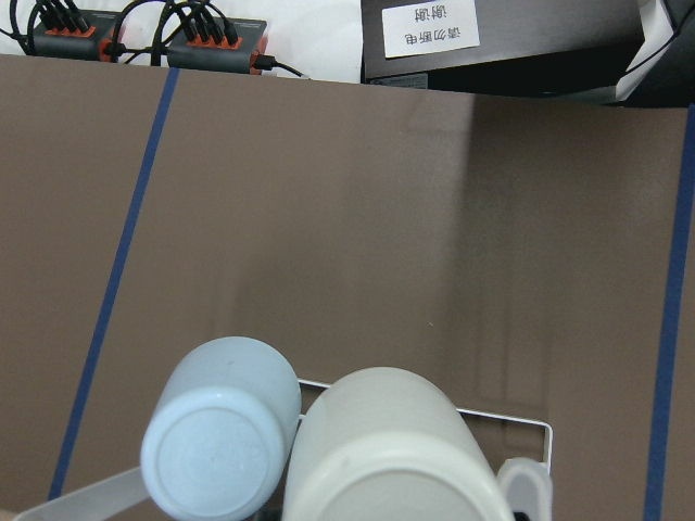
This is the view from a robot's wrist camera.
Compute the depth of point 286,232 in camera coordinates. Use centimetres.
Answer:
38.2 cm from the camera.
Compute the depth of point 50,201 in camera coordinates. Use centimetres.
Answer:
42.3 cm from the camera.
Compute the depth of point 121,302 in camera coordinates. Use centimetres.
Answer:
39.4 cm from the camera.
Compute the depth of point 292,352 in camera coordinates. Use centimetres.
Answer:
36.3 cm from the camera.
